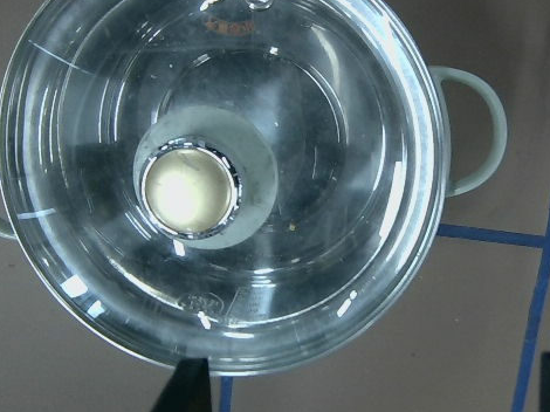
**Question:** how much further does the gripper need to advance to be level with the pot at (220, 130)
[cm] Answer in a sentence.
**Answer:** Depth-wise, along the approach, the pot at (220, 130) lies in front of the fingers by 9.7 cm.

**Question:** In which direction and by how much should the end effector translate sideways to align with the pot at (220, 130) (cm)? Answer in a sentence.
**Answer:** Measured sideways from the fingers, the position of the pot at (220, 130) is 6.3 cm left.

